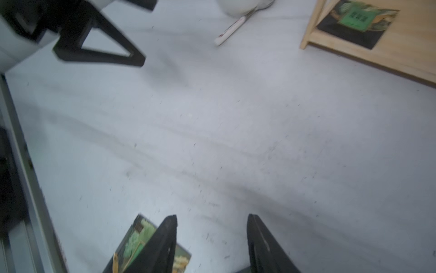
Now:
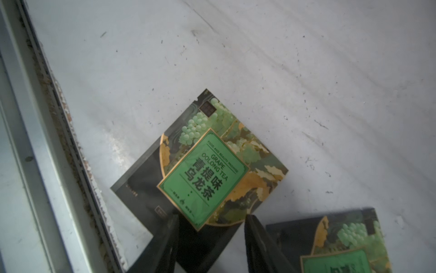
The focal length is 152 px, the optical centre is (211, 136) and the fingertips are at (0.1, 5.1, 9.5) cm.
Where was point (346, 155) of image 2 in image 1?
[236, 221]
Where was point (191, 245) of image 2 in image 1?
out of view
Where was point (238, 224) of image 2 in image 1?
out of view
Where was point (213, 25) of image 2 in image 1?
[139, 163]
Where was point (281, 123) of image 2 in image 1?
[186, 214]
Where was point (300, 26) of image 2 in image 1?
[191, 138]
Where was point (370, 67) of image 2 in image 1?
[244, 144]
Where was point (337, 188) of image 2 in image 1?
[233, 251]
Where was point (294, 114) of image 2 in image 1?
[194, 204]
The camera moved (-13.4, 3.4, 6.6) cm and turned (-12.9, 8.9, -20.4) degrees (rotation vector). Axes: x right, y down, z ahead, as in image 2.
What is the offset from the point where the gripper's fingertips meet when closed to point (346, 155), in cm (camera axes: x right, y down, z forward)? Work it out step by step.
Same point in image 1: (236, 221)
Lens distortion: small
Without the rotation = (236, 221) rotated by (12.9, -8.9, 20.4) degrees = (189, 180)
Disparity in x = 189 - 346 = -157 px
Pixels from centre = 189 - 211 = -22 px
Depth = (focal length · move right - pixels from centre · move ahead) / disparity = (152 · (-13.4) - (-22) · 6.6) / (-157) = (-2036.8 - (-145.2)) / (-157) = -1891.6 / (-157) = 12.0 cm
Right of the camera = (x - centre x) · depth / focal length = (346 - 211) · 12.0 / 152 = 10.7 cm
Down from the camera = (y - centre y) · depth / focal length = (155 - 136) · 12.0 / 152 = 1.5 cm
From the fingertips = (right, down, depth) - fingertips = (10.7, 1.5, 12.0) - (0.1, 5.1, 9.5) = (10.6, -3.6, 2.5) cm
Between the fingers? no
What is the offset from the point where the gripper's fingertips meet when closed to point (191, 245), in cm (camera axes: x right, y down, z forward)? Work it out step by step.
Same point in image 1: out of view, so can't triangulate
Estimated depth ≈ 9.5 cm
Right of the camera ≈ -1.3 cm
Down from the camera ≈ 6.4 cm
From the fingertips = (right, down, depth) - fingertips = (-1.3, 6.4, 9.5) - (0.1, 5.1, 9.5) = (-1.4, 1.3, 0.0) cm
Between the fingers? maybe
